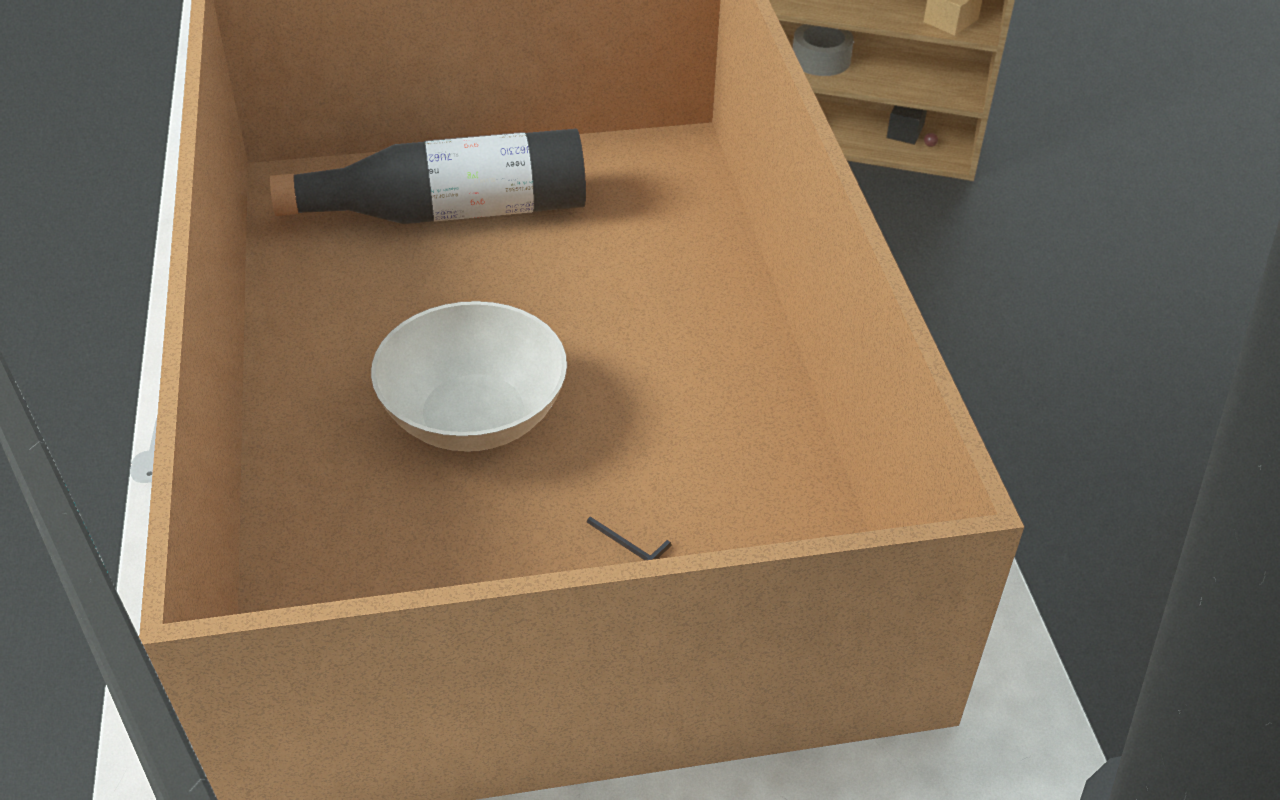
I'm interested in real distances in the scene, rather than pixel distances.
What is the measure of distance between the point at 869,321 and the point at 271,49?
0.525 meters

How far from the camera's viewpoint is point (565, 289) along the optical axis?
3.382 feet

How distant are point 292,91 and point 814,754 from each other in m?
0.653

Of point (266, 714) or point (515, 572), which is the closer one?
point (266, 714)

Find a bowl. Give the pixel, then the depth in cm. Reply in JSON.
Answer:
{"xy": [469, 374], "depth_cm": 95.9}

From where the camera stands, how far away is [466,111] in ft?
3.728

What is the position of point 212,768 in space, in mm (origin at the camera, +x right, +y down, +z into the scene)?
(-205, 177, 679)

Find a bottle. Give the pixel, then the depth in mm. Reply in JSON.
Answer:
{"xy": [446, 179], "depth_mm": 1043}

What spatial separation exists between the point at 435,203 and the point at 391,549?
0.304 metres

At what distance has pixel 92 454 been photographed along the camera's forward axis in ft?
6.700

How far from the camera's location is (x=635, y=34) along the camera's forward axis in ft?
3.658

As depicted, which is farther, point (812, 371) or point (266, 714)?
point (812, 371)

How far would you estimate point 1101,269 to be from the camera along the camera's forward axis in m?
2.385

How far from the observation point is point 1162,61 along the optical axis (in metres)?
2.859

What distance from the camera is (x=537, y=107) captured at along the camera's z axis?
1146 mm

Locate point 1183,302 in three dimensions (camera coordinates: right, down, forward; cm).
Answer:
(89.5, -16.0, 232.9)

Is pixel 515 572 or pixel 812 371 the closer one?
pixel 515 572

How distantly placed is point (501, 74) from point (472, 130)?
0.185 feet

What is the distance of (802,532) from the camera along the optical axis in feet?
2.862
